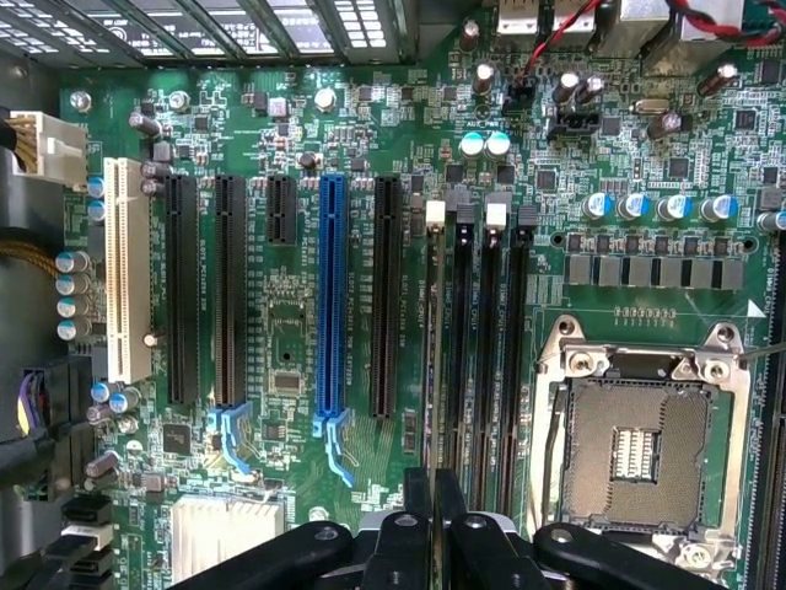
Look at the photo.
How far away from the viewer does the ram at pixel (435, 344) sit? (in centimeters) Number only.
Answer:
18.5
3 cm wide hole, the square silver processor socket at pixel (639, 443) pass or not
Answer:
no
